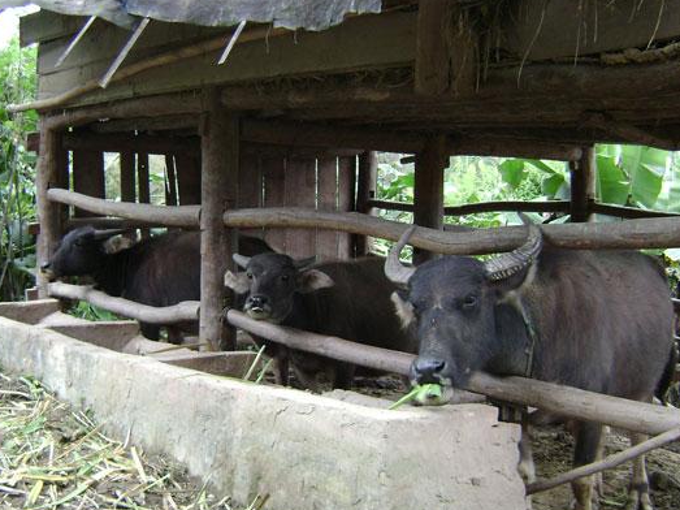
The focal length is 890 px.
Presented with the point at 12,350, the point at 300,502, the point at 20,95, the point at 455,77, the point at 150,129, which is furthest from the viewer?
the point at 20,95

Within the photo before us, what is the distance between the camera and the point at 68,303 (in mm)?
9746

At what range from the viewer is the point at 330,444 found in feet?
12.8

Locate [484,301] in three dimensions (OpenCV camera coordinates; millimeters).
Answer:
(795, 254, 4836)

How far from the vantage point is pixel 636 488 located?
20.7 ft

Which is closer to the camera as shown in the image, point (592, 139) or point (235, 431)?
point (235, 431)

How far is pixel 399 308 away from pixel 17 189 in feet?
26.1

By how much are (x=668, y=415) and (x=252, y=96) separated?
3932 mm

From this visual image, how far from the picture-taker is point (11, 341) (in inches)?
269

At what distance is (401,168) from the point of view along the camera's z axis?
17229 millimetres

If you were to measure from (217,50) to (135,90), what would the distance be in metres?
1.60

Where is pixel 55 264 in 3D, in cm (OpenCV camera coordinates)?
(-291, 10, 926)

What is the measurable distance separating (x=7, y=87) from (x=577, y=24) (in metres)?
8.80

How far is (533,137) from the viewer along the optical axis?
8055 mm

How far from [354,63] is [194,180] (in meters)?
4.91

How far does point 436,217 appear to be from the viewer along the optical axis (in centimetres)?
855

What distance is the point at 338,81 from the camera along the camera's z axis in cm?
601

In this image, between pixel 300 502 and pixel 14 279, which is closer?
pixel 300 502

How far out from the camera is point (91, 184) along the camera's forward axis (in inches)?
392

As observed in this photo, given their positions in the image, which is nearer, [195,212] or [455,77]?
[455,77]

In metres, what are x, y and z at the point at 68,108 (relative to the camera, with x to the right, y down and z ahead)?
(-2.70, -1.46, 9.04)

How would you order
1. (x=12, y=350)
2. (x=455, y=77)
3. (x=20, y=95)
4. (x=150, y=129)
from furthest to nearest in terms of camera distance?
(x=20, y=95) > (x=150, y=129) > (x=12, y=350) > (x=455, y=77)

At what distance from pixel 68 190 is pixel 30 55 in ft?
10.6
